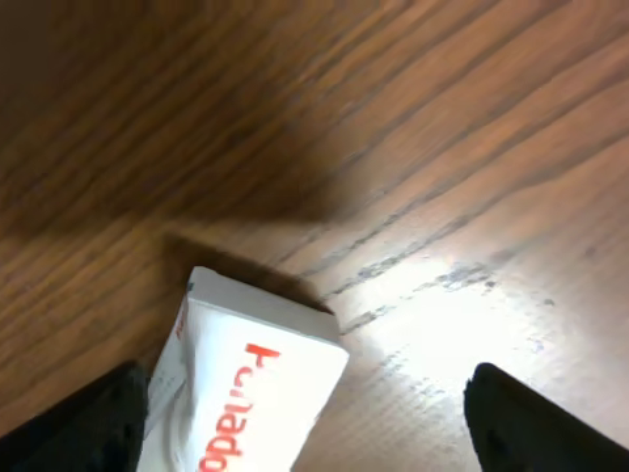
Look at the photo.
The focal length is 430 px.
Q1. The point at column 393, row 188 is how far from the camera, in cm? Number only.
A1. 14.0

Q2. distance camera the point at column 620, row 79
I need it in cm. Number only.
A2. 13.7

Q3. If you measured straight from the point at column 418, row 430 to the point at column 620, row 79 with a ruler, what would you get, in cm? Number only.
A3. 14.3

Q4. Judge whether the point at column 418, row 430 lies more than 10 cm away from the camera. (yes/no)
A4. Yes

